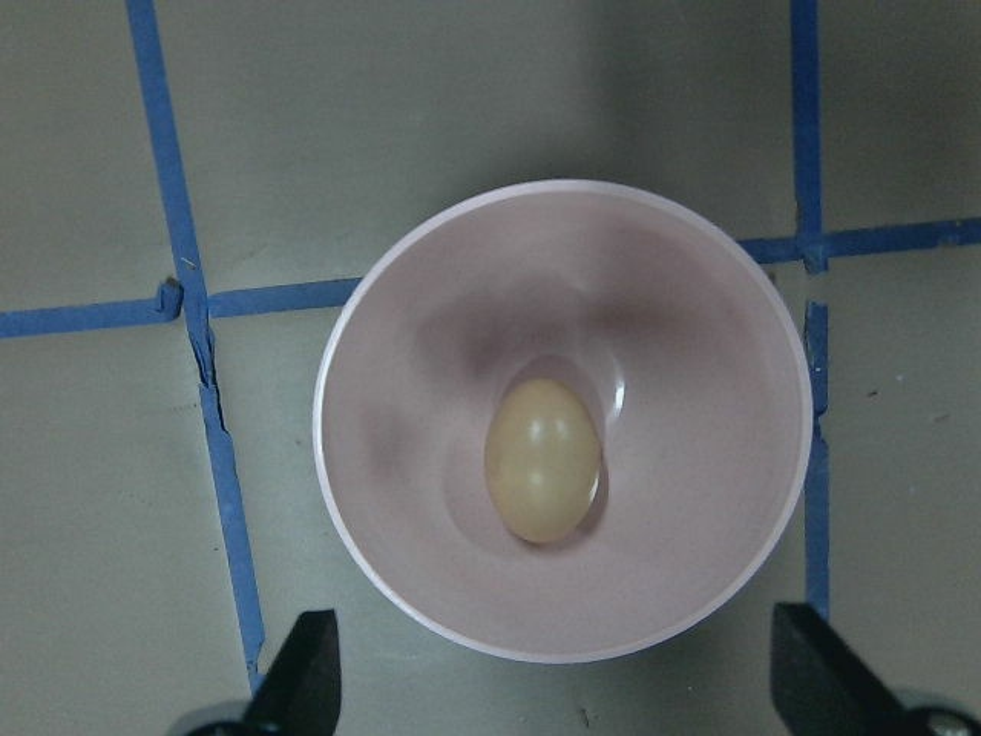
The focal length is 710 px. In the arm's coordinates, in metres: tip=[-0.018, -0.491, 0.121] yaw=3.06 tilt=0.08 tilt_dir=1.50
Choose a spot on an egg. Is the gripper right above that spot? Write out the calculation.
Egg: at (543, 443)
Going straight down, the gripper lands at: (530, 489)
Error right in the image ~ 0.005 m
Error up in the image ~ 0.014 m
Image right, in the arm's axes = (cos(yaw), sin(yaw)) = (cos(3.06), sin(3.06)) = (-0.997, 0.082)
Image up, in the arm's axes = (-sin(yaw), cos(yaw)) = (-0.082, -0.997)
Move = error right * image right + error up * image up = 0.005 * (-0.997, 0.082) + 0.014 * (-0.082, -0.997) = (-0.006, -0.014) m
New position = tip + move = (-0.018, -0.491) + (-0.006, -0.014) = (-0.024, -0.505) m
Distance to move = sqrt((-0.006)**2 + (-0.014)**2) = 0.015 m
Lined up (within 0.02 m)? 0.015 < 0.02, so yes
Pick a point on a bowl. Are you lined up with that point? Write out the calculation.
Bowl: at (598, 287)
Going straight down, the gripper lands at: (530, 489)
Error right in the image ~ 0.027 m
Error up in the image ~ 0.067 m
Image right, in the arm's axes = (cos(yaw), sin(yaw)) = (cos(3.06), sin(3.06)) = (-0.997, 0.082)
Image up, in the arm's axes = (-sin(yaw), cos(yaw)) = (-0.082, -0.997)
Move = error right * image right + error up * image up = 0.027 * (-0.997, 0.082) + 0.067 * (-0.082, -0.997) = (-0.032, -0.065) m
New position = tip + move = (-0.018, -0.491) + (-0.032, -0.065) = (-0.050, -0.556) m
Distance to move = sqrt((-0.032)**2 + (-0.065)**2) = 0.072 m
Lined up (within 0.02 m)? 0.072 >= 0.02, so no
